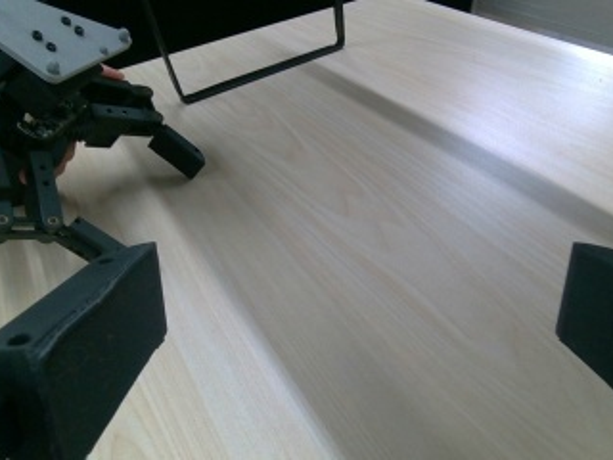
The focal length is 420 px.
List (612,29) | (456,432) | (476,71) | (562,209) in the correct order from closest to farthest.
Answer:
(456,432)
(562,209)
(476,71)
(612,29)

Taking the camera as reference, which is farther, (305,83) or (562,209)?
(305,83)

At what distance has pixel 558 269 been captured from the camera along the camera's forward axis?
21.1cm

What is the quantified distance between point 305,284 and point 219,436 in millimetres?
81

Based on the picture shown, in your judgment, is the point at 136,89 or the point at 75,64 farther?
the point at 136,89

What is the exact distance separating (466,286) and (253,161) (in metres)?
0.171

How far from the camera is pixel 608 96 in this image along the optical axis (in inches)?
13.23

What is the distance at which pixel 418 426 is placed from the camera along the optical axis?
161 millimetres

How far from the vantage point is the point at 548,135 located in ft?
0.990

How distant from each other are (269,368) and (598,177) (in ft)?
0.791

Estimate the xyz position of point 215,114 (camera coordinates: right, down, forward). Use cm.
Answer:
(-7.8, -9.9, 35.9)

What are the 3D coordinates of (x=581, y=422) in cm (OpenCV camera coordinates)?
(10.7, 7.5, 15.6)

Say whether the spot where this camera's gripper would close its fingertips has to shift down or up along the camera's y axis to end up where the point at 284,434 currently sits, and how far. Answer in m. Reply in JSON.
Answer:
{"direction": "down", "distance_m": 0.074}

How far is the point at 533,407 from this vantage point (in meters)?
0.162

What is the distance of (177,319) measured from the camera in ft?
0.681

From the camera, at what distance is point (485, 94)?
353 mm

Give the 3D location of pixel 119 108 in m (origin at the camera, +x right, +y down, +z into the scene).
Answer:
(-0.115, -0.075, 0.260)

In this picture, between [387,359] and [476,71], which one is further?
[476,71]

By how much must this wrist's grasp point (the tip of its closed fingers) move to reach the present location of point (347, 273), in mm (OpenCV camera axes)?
(9, 16, 108)

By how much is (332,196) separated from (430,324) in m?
0.107

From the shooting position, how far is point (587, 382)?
0.549 feet

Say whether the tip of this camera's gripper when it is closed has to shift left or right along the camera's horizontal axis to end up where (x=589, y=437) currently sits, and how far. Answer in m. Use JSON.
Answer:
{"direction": "right", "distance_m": 0.093}

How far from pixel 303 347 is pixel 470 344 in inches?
2.96

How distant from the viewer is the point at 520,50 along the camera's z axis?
1.370 ft

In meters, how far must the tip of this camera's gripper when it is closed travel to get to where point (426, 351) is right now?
0.095

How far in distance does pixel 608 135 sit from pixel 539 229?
12.9 centimetres

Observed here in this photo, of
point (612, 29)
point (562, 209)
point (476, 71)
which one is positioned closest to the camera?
point (562, 209)
